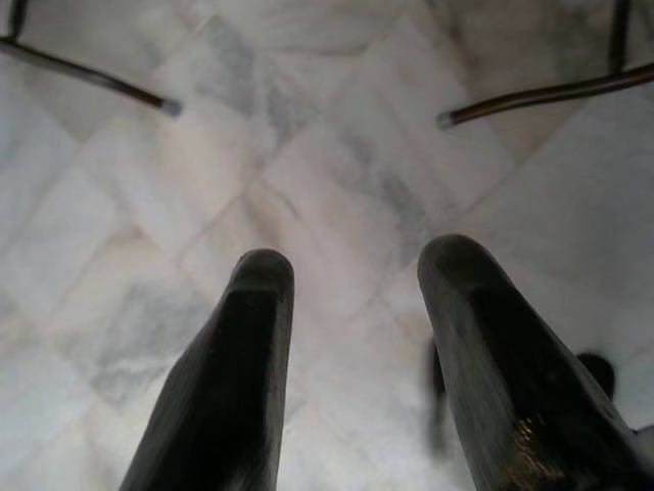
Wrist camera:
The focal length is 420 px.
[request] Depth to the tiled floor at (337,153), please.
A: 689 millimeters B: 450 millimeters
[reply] A: 689 millimeters
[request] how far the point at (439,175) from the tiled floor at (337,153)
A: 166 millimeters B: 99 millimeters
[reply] A: 166 millimeters
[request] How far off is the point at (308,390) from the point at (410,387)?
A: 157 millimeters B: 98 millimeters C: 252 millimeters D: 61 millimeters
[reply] A: 157 millimeters
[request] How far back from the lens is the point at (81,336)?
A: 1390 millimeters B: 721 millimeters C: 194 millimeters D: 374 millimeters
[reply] B: 721 millimeters
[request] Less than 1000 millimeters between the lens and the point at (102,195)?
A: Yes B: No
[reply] A: Yes
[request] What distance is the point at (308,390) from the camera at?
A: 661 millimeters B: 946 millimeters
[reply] A: 661 millimeters
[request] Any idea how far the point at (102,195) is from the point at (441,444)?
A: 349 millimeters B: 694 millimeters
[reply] B: 694 millimeters
